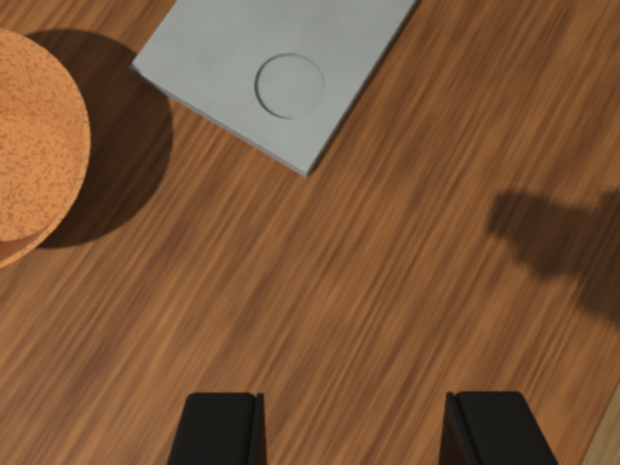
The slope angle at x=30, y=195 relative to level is 0°.
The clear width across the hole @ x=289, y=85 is 4.1cm.
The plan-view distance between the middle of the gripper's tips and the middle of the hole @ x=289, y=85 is 16.2cm.
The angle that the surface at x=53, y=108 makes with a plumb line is 26°.
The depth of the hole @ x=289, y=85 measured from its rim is 0.4cm.
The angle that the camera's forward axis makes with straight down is 10°.
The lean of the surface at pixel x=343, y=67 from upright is 90°.
